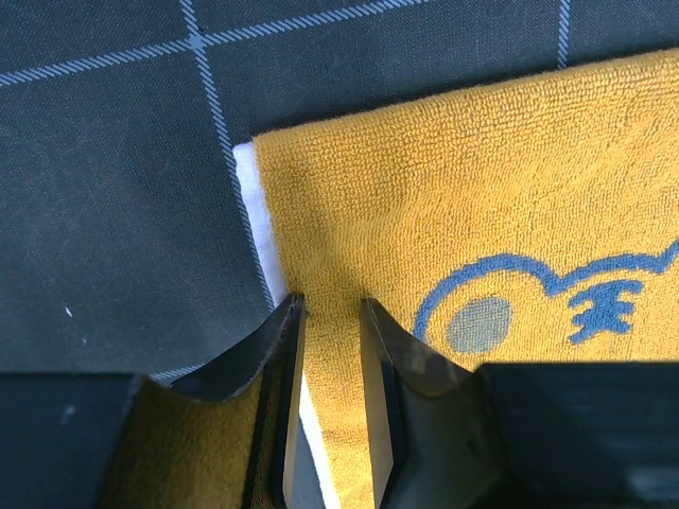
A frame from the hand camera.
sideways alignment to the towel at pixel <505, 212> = right by 5.9 centimeters
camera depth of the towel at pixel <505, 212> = 14.0 centimeters
